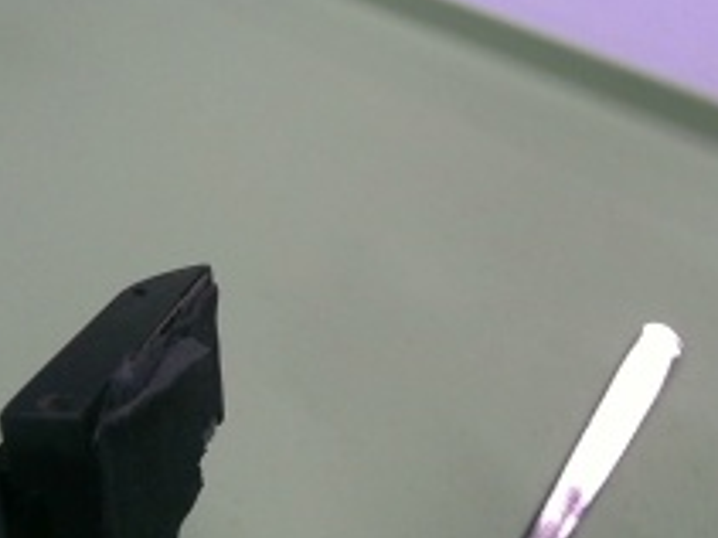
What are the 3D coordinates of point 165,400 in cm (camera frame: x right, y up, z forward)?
(-2.0, -1.4, 7.9)

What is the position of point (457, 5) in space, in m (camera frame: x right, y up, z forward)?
(0.032, 0.083, 0.232)

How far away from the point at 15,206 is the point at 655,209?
0.20 m

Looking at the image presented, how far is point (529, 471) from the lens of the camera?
0.538 feet

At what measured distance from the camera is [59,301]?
22.2cm

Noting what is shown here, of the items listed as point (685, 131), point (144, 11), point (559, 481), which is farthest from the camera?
point (144, 11)

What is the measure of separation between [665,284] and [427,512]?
0.261 feet

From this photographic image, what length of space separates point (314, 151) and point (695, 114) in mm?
110

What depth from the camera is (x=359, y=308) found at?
0.644ft

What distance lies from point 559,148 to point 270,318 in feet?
0.31

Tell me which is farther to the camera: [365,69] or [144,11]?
[144,11]

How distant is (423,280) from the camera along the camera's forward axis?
7.70 inches

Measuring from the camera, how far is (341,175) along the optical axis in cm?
22.0

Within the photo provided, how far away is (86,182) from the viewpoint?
24.4 cm

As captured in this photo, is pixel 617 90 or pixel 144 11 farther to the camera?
pixel 144 11

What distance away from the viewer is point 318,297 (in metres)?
0.20

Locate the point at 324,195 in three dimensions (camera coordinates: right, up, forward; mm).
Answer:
(-9, 21, 218)

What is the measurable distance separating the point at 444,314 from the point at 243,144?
0.296 feet

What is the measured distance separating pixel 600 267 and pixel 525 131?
1.96 inches

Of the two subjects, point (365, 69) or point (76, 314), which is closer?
point (76, 314)

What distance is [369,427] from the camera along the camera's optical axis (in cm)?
17.9

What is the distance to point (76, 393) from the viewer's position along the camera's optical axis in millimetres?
70

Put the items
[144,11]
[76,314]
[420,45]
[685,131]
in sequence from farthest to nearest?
[144,11], [420,45], [76,314], [685,131]
